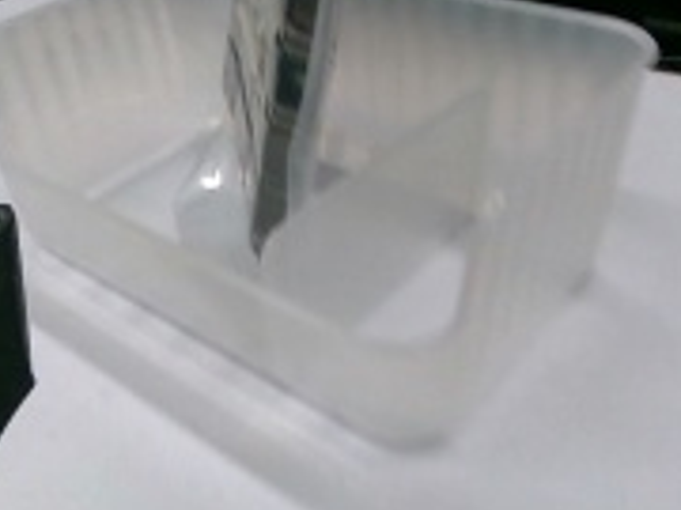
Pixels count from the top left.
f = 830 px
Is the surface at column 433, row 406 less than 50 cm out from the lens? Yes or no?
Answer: yes
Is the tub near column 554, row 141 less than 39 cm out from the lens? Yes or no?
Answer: yes
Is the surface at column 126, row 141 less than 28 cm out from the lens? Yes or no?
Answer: no
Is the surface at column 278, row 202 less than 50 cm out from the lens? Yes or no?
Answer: yes
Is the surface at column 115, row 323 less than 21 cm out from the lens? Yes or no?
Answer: no
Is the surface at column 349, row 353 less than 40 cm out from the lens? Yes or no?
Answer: yes
